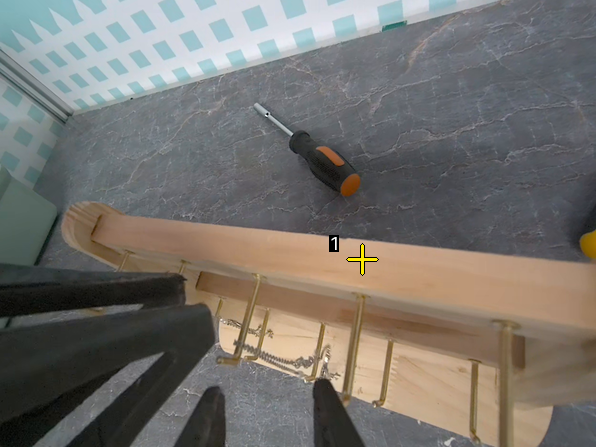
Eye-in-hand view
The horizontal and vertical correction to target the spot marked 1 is 3.1 centimetres right and 3.2 centimetres up.
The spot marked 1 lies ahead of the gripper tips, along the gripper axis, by 3.0 centimetres.
